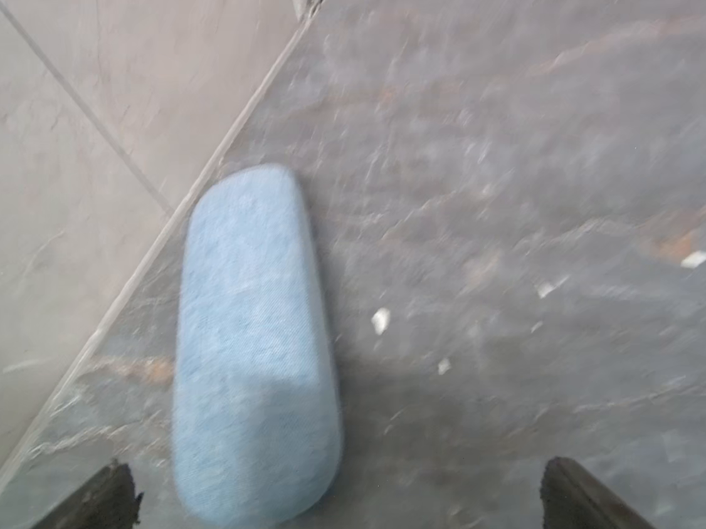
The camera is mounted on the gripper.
my fingertips and the light blue fabric case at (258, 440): how far apart? 0.061 metres
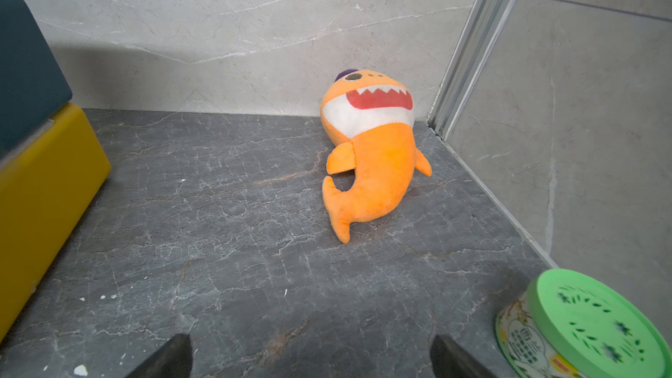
my fingertips and the green-lidded tin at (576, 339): how far apart? 0.160 metres
